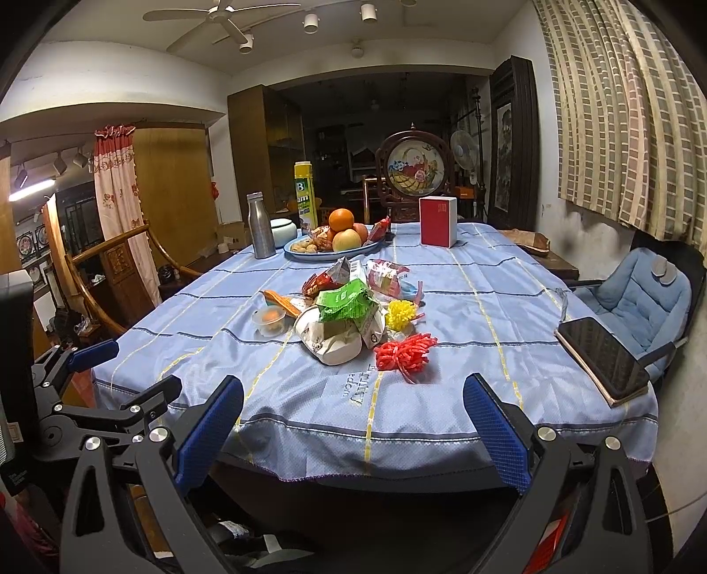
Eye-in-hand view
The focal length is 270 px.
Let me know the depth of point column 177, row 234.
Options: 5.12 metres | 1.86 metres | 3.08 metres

1.86 metres

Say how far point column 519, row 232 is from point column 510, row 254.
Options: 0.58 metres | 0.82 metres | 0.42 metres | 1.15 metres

1.15 metres

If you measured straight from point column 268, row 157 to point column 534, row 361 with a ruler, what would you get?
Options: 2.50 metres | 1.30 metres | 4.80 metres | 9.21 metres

2.50 metres

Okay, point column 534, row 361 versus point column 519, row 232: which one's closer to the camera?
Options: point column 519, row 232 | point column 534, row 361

point column 534, row 361

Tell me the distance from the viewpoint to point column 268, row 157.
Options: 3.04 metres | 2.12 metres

2.12 metres

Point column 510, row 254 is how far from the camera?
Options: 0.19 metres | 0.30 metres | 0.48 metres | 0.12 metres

0.48 metres

